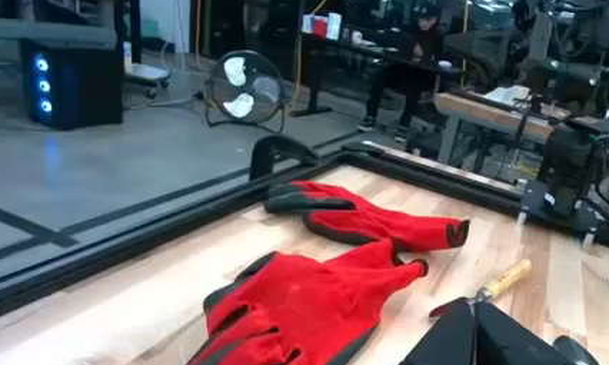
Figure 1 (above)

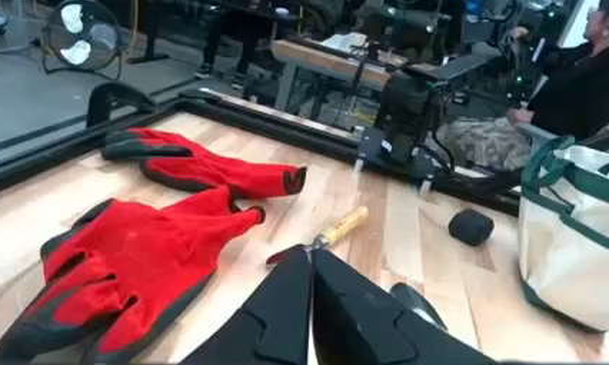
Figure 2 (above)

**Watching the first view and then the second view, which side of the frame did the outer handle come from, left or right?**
right

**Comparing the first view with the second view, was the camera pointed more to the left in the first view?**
yes

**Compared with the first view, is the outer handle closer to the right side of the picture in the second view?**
no

